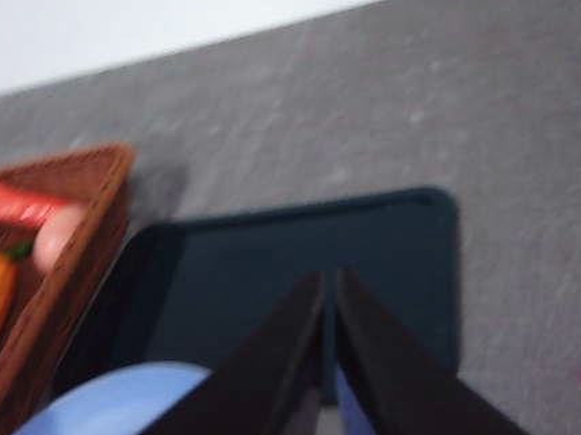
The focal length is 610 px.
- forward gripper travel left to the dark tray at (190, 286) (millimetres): 265
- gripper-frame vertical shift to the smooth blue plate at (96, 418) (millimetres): down 206
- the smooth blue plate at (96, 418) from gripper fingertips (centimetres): 30
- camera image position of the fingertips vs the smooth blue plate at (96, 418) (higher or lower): higher
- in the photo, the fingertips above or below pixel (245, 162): below
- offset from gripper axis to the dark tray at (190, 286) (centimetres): left 10, down 18
